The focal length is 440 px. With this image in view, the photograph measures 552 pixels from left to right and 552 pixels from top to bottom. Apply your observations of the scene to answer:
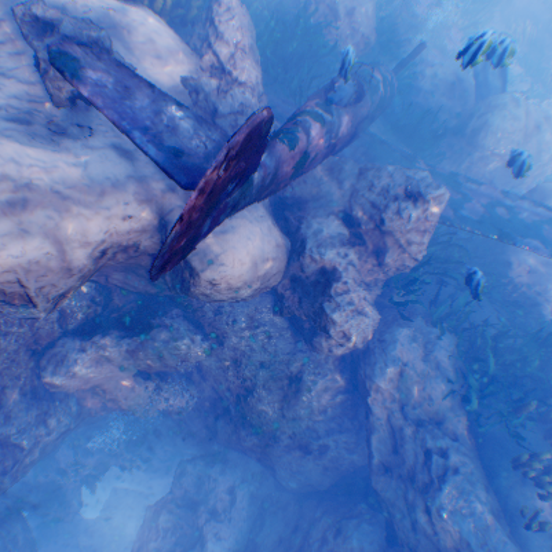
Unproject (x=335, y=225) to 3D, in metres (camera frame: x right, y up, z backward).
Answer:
(1.02, 0.87, -8.02)

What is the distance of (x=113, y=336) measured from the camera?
26.5 feet

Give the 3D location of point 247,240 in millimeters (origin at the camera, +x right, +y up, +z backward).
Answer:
(-470, 524, -6853)

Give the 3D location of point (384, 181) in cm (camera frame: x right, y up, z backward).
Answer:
(190, 165, -816)

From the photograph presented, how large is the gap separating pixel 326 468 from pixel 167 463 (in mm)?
8661

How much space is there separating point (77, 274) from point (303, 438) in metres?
6.49

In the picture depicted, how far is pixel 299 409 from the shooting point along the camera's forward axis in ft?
32.0

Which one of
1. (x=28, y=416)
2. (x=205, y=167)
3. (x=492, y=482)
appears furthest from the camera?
(x=492, y=482)

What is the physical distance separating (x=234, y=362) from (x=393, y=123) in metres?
8.29

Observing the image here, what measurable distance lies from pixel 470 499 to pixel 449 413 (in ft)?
5.50

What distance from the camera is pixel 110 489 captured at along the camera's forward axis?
1718 cm

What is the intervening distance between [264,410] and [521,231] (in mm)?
6836

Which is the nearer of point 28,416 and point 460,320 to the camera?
point 28,416

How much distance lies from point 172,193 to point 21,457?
249 inches

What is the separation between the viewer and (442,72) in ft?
50.1

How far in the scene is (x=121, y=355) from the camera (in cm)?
828

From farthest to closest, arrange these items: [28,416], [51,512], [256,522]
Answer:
[51,512], [256,522], [28,416]

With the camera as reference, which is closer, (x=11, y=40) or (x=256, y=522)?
(x=11, y=40)

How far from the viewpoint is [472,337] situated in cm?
1006

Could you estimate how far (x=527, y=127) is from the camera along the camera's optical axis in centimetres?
1398

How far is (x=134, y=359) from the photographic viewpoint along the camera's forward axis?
27.5 ft

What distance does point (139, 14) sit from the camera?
26.4ft

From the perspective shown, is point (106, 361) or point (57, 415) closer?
point (106, 361)
